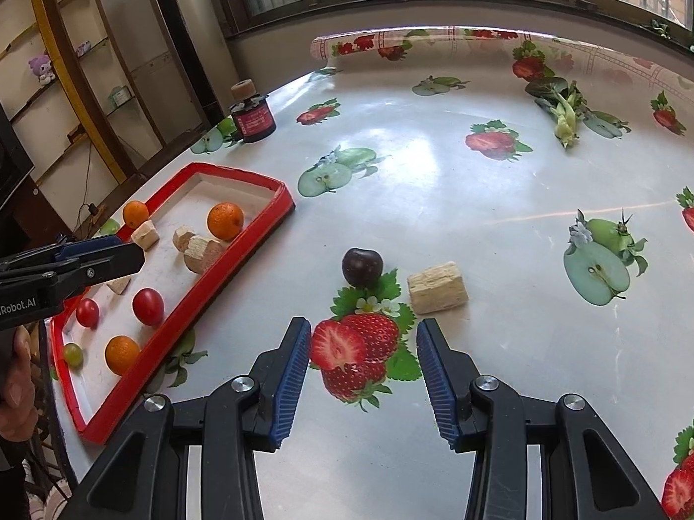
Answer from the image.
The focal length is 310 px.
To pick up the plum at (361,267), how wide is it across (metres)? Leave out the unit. 0.028
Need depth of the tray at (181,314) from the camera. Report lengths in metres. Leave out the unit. 0.202
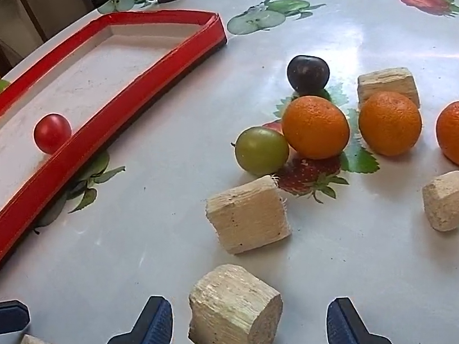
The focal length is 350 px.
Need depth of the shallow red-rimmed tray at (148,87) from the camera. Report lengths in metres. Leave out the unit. 0.235
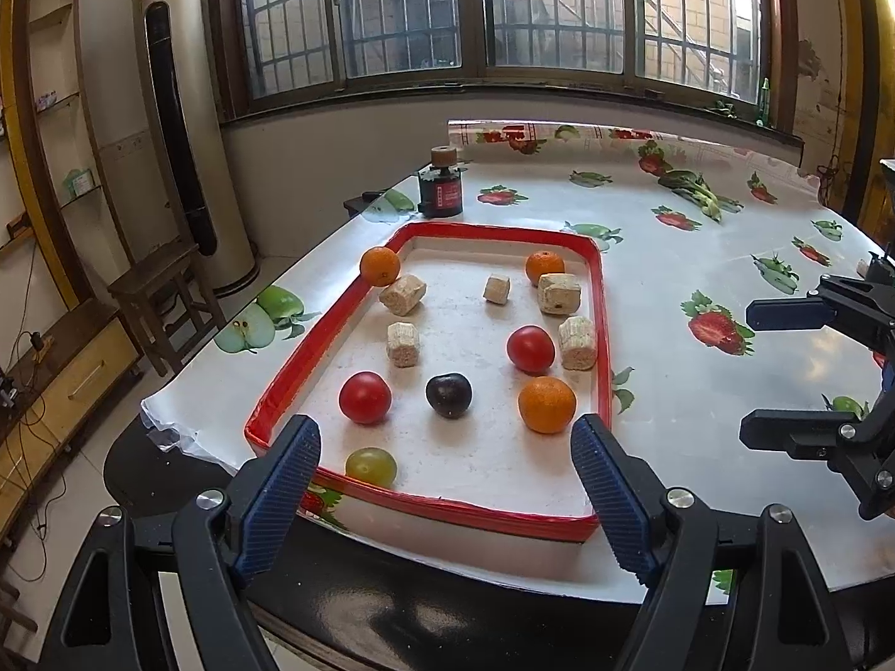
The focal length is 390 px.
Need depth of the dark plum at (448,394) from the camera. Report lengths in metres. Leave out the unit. 0.232
